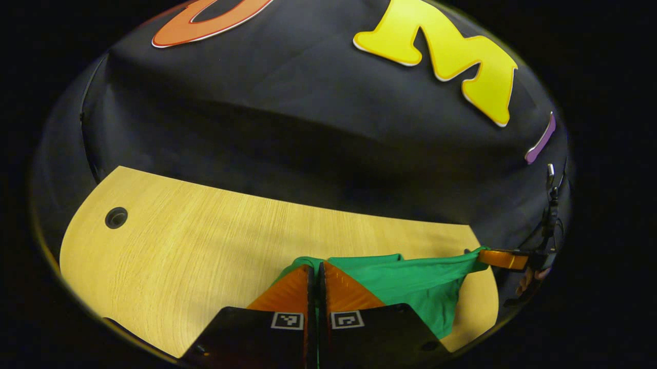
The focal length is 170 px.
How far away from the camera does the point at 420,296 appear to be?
0.151 meters
